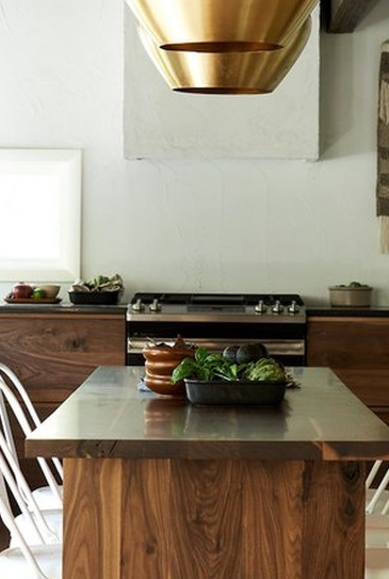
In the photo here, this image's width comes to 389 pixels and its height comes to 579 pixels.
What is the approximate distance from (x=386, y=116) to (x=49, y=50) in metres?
1.68

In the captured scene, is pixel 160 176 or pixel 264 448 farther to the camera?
pixel 160 176

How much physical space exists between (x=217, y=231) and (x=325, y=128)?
74cm

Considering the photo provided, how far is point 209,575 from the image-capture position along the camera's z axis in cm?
311

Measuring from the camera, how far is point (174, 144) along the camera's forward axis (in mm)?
6333

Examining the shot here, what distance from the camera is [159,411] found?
3.48 m

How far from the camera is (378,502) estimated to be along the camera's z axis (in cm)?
463

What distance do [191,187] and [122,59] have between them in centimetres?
71

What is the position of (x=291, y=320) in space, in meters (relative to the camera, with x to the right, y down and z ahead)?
(0.43, 0.14, 6.04)

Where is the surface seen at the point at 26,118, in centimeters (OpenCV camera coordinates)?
(-83, -84, 663)

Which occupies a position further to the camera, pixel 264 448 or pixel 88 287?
pixel 88 287

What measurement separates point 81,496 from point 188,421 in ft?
1.09

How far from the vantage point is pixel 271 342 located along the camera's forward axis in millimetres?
6059

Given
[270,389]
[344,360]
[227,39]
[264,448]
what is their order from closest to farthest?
[227,39]
[264,448]
[270,389]
[344,360]

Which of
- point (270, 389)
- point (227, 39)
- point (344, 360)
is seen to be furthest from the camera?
point (344, 360)

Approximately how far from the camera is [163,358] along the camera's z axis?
3842 millimetres

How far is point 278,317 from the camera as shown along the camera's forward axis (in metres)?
6.03

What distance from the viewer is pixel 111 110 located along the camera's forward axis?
6636mm

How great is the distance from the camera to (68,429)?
10.1 ft

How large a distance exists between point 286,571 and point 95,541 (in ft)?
1.43

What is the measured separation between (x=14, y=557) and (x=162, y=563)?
0.45 meters

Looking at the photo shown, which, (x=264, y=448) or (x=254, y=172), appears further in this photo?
(x=254, y=172)

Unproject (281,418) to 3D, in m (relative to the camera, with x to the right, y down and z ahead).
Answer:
(0.22, 0.32, 3.37)
